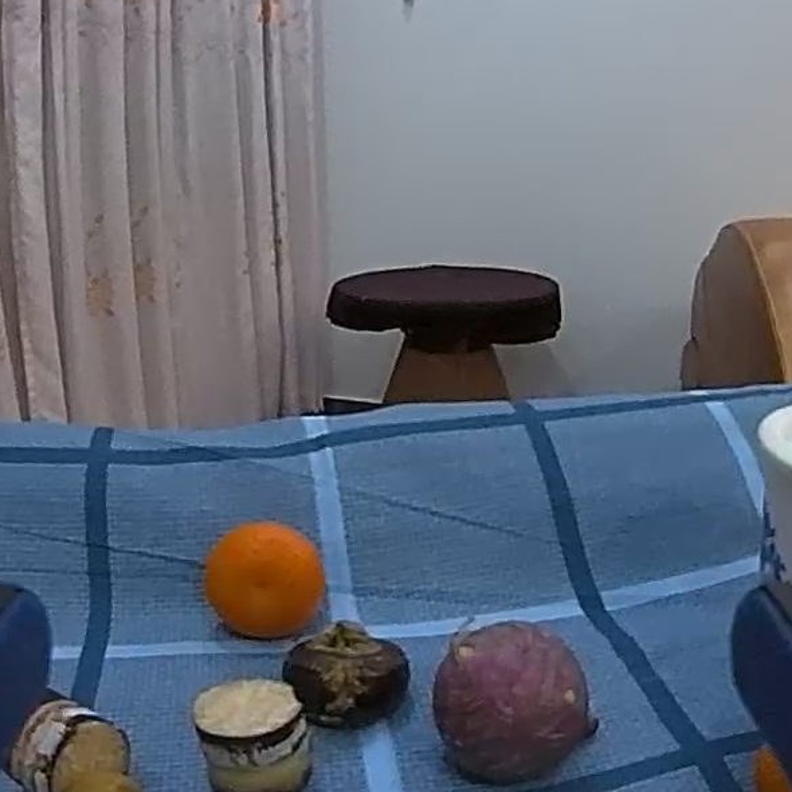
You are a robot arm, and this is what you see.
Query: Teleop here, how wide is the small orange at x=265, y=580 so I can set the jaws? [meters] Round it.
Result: Approximately 0.05 meters
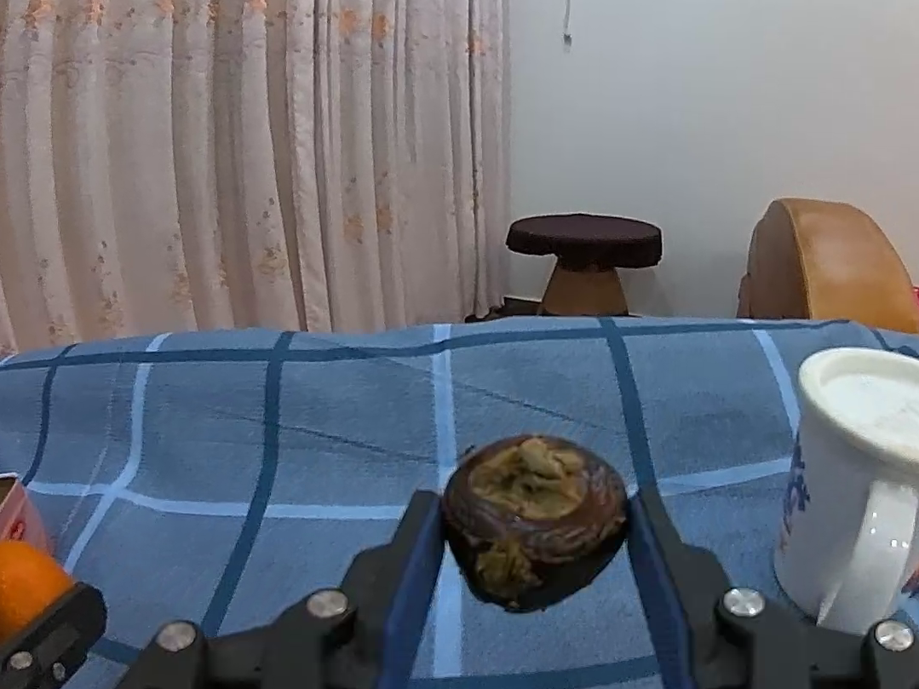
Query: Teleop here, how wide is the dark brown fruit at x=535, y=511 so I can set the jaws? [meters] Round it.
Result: Approximately 0.04 meters
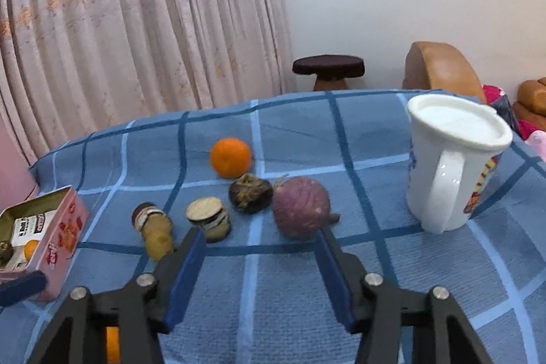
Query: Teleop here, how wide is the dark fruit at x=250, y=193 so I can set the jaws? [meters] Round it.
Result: Approximately 0.04 meters
